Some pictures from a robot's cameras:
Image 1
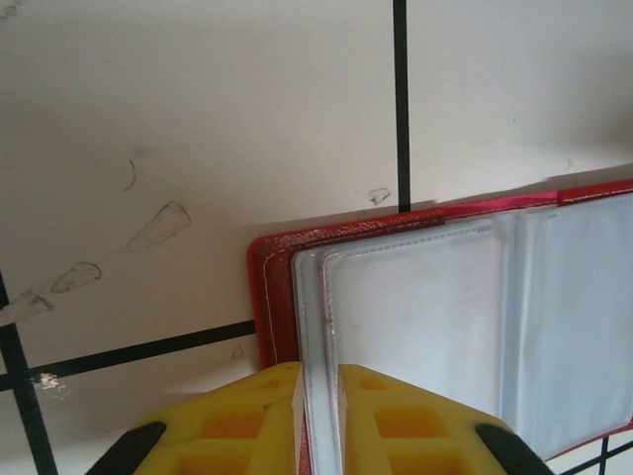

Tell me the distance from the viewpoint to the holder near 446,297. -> approx. 11 centimetres
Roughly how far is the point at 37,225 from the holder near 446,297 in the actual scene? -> approx. 10 centimetres
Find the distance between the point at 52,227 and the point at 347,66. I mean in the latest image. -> approx. 8 centimetres
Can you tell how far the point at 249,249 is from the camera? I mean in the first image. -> approx. 10 centimetres
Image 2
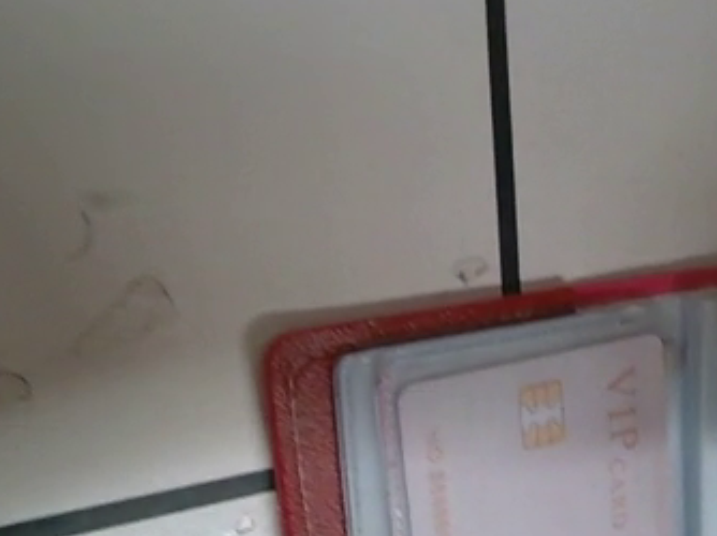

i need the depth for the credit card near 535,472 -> approx. 15 centimetres
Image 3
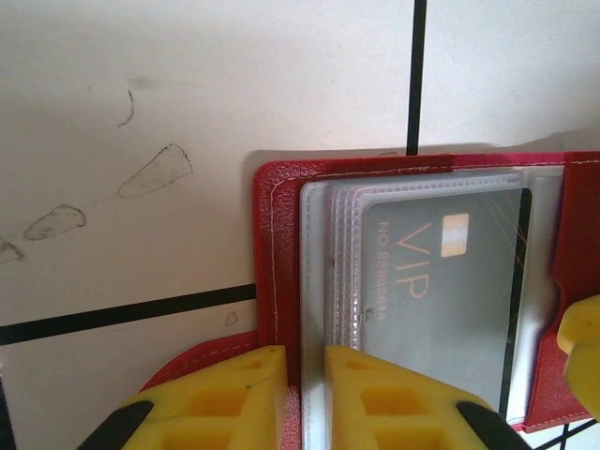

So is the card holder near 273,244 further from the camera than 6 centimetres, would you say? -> yes
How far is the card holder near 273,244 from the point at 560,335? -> approx. 10 centimetres
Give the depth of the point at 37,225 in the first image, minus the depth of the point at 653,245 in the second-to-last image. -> -8 centimetres
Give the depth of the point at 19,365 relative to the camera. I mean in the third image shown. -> approx. 7 centimetres
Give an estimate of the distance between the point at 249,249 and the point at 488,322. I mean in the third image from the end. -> approx. 8 centimetres
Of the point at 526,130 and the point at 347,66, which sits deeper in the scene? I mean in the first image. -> the point at 526,130
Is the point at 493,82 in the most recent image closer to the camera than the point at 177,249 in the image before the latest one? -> yes
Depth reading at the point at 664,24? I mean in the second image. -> approx. 16 centimetres
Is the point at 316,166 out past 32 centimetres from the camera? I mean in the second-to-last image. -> no
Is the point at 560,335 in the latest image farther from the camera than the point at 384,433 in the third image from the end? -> yes
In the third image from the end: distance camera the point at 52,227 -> approx. 8 centimetres
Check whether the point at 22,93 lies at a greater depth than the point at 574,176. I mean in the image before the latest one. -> no
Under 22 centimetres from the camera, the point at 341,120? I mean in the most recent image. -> yes
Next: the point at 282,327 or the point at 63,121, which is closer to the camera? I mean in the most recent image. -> the point at 63,121
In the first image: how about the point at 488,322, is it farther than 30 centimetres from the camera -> no
